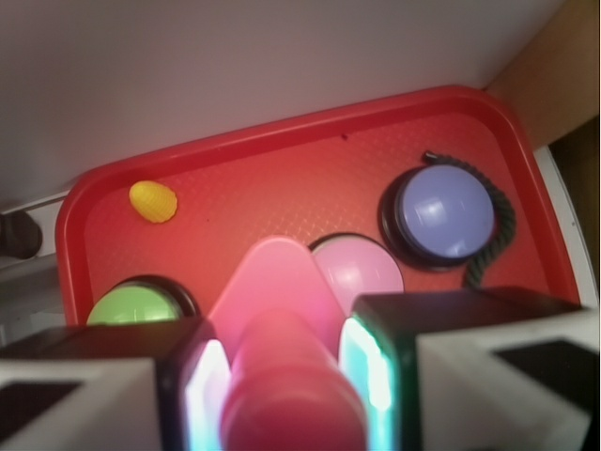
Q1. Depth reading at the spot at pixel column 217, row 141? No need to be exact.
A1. 252 mm

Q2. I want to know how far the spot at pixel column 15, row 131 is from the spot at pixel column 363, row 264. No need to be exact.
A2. 251 mm

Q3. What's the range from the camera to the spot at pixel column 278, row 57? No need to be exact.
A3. 193 mm

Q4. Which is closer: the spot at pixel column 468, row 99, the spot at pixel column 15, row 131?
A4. The spot at pixel column 15, row 131

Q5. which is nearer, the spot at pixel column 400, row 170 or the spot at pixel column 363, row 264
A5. The spot at pixel column 363, row 264

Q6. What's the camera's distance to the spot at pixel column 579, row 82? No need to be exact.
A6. 189 mm

